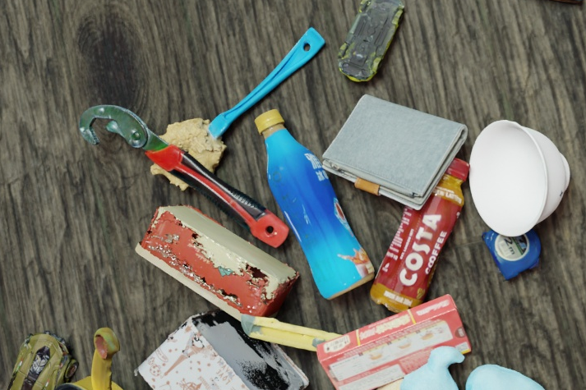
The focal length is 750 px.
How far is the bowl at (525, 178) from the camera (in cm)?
77.6
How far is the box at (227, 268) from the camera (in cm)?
84.8
